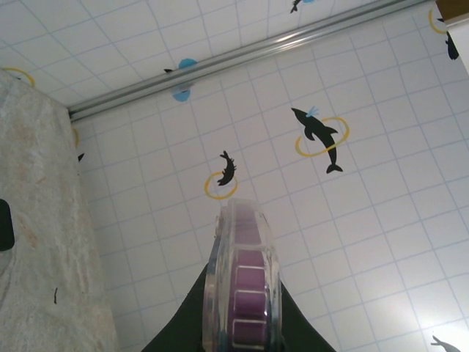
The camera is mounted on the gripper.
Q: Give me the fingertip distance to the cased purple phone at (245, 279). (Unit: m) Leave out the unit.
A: 0.029
